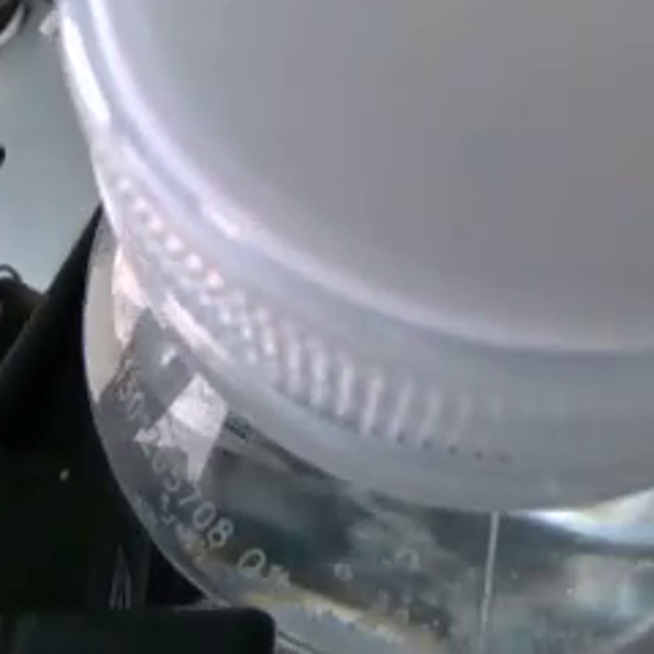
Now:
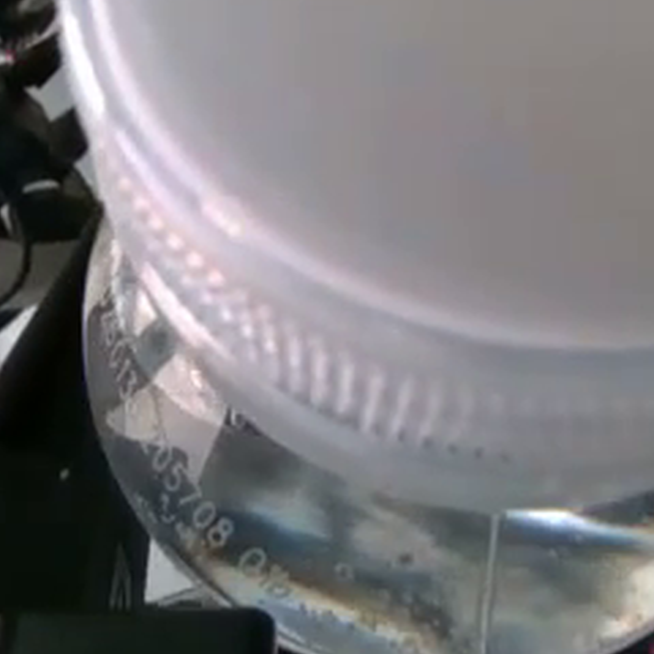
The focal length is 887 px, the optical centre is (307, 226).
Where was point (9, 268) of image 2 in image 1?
out of view
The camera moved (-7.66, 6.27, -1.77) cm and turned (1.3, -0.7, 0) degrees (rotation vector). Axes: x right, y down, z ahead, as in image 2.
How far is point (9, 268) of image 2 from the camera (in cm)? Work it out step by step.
In image 1: out of view, so can't triangulate
Depth ≈ 58.7 cm
